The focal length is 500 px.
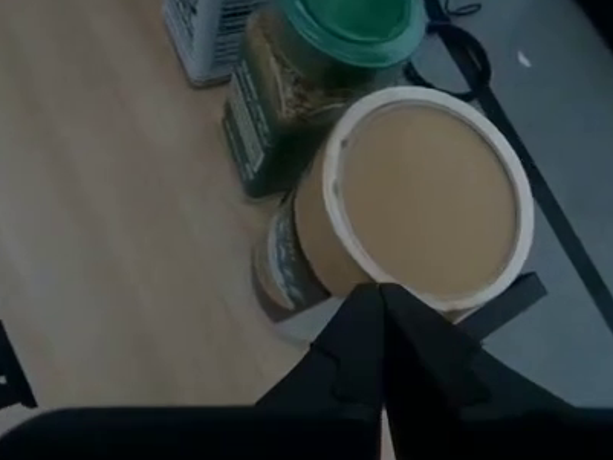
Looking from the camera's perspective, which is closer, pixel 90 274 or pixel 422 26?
pixel 422 26

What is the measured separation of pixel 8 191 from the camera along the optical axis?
19.8 cm

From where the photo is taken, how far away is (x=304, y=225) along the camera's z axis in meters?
0.131

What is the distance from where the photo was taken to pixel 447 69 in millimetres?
1471

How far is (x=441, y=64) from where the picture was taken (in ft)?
4.811

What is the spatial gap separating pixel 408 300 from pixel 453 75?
1516mm

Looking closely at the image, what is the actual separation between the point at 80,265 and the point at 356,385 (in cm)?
16.5

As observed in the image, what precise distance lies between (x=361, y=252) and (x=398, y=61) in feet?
0.191

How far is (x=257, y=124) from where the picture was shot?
0.582 feet

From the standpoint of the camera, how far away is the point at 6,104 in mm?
207

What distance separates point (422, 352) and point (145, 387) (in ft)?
0.486

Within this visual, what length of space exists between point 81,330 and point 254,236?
0.076 m

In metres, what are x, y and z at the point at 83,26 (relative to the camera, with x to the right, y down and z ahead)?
(-0.100, -0.091, 0.225)

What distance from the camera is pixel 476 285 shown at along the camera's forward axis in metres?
0.121

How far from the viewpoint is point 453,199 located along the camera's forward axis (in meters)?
0.126

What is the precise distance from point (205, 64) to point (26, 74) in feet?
0.245

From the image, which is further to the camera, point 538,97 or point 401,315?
point 538,97

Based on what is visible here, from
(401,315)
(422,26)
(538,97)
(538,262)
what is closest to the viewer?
(401,315)

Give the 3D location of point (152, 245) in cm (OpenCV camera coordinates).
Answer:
(-6.3, 0.6, 20.7)

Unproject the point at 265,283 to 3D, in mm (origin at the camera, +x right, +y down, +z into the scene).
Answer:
(-15, 20, 192)

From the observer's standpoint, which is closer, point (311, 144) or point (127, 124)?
point (311, 144)

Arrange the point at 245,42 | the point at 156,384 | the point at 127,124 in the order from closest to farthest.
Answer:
the point at 245,42
the point at 156,384
the point at 127,124

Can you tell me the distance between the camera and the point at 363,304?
92mm
